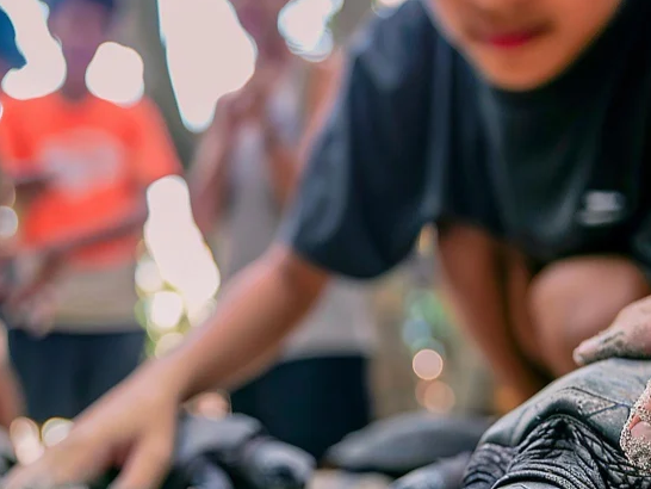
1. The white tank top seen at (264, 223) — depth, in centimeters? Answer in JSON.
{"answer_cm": 231.0}
